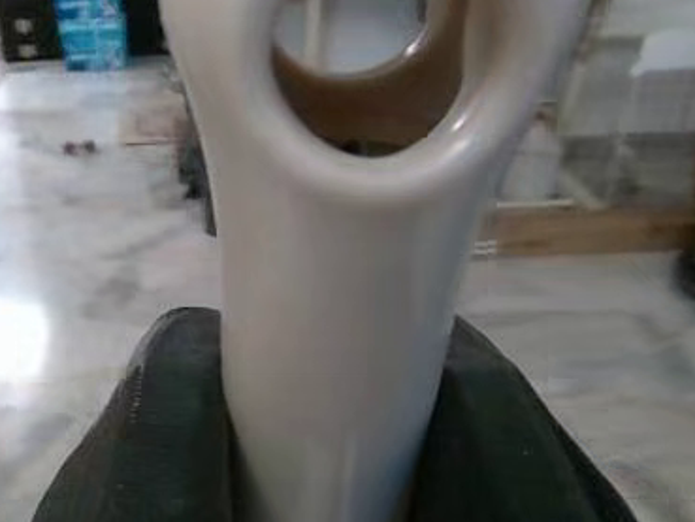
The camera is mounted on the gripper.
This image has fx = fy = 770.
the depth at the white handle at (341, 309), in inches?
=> 2.4 in
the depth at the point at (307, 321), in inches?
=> 2.5 in
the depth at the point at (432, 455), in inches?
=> 3.1 in
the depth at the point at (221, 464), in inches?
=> 2.5 in
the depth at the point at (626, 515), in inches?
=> 2.9 in
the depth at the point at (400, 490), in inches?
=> 3.1 in
